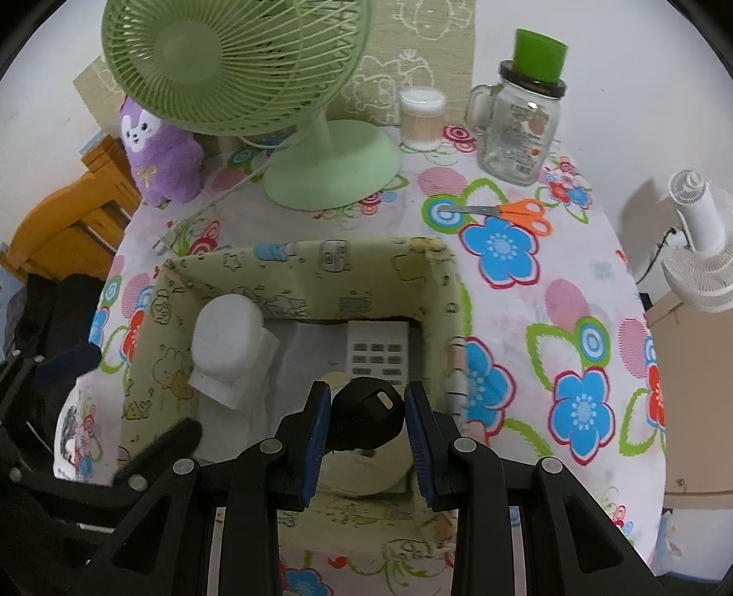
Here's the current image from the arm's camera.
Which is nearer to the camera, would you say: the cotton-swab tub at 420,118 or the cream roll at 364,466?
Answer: The cream roll.
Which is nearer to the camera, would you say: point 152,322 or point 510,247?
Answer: Point 152,322.
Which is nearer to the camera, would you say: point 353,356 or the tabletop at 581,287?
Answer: Point 353,356.
